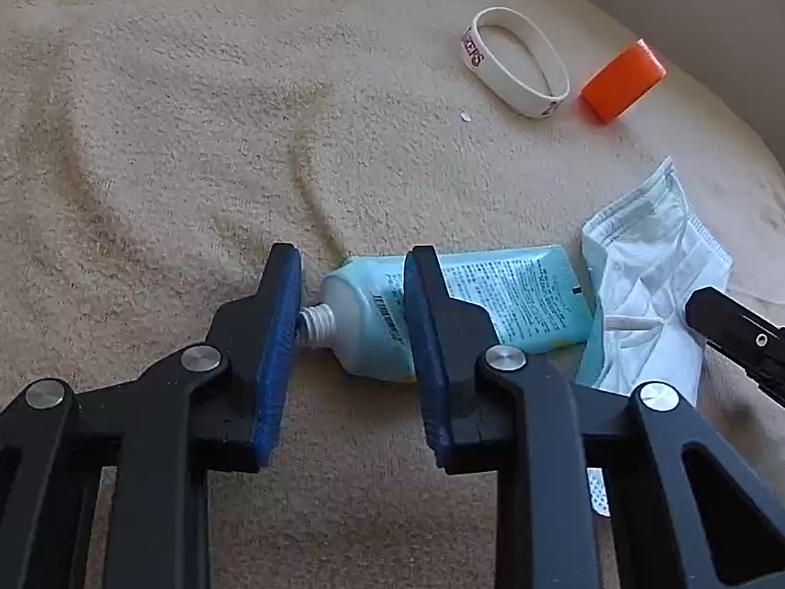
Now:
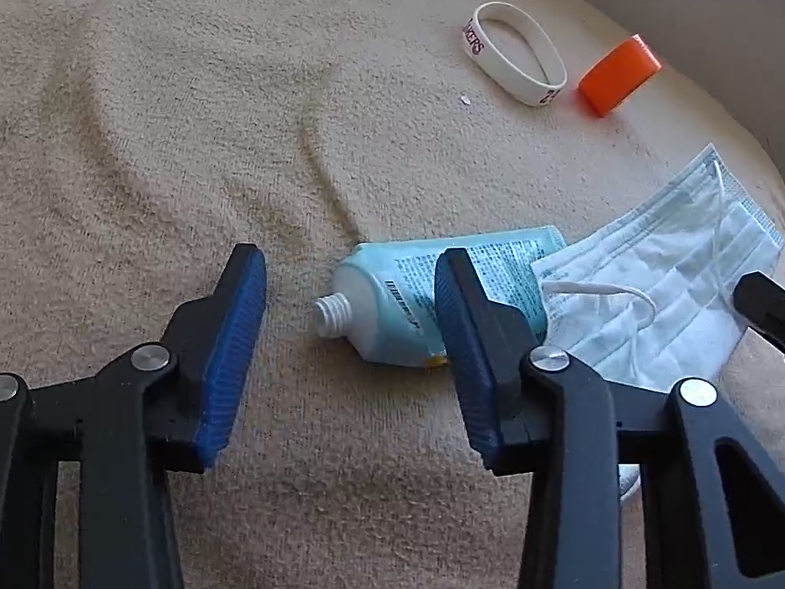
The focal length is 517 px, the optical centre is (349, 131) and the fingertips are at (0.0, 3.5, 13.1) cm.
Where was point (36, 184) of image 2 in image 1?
[17, 231]
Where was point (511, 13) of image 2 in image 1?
[511, 18]
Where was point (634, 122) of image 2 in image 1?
[638, 129]
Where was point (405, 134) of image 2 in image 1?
[402, 158]
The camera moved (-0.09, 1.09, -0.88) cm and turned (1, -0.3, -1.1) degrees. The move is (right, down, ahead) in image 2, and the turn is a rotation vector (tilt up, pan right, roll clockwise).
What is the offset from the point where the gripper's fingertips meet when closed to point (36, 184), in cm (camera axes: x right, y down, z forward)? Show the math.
In image 1: (17, 231)
Lens distortion: too large to triangulate
Depth by eye ≈ 11.3 cm
Right of the camera ≈ -7.9 cm
Down from the camera ≈ 1.3 cm
From the fingertips = (right, down, depth) - fingertips = (-7.9, 1.3, 11.3) - (0.0, 3.5, 13.1) = (-7.9, -2.2, -1.8) cm
Is that point where the fingertips would close? no
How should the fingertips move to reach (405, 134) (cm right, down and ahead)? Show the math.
In image 1: (402, 158)
Lens distortion: small
Without the rotation = (402, 158) rotated by (-1, 0.3, 1.1) degrees = (404, 168)
Disparity in y = 168 - 134 = 34 px
Pixels from centre = 168 - 131 = 37 px
Depth = (focal length * move down - pixels from centre * move ahead) / disparity = (517 * 1.09 - 37 * (-0.88)) / 34 = (563.53 - (-32.56)) / 34 = 596.09 / 34 = 17.5 cm
Right of the camera = (x - centre x) * depth / focal length = (405 - 349) * 17.5 / 517 = 1.9 cm
Down from the camera = (y - centre y) * depth / focal length = (134 - 131) * 17.5 / 517 = 0.1 cm
From the fingertips = (right, down, depth) - fingertips = (1.9, 0.1, 17.5) - (0.0, 3.5, 13.1) = (1.9, -3.4, 4.4) cm
Is that point where the fingertips would close? no
